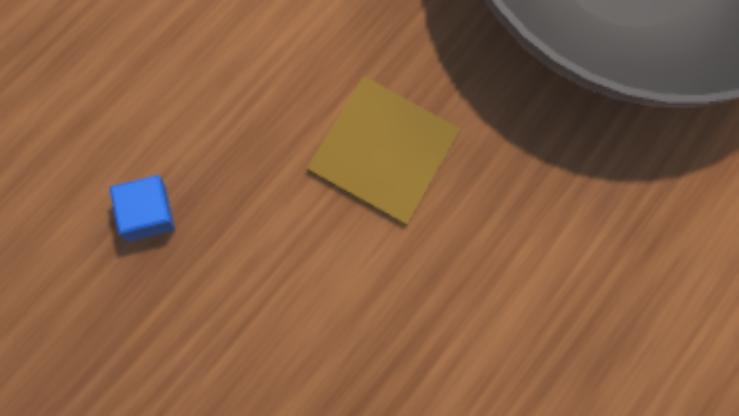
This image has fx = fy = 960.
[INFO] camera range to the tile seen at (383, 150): 0.383 m
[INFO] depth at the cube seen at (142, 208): 0.359 m
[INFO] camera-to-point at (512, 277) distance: 0.379 m
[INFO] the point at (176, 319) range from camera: 0.369 m
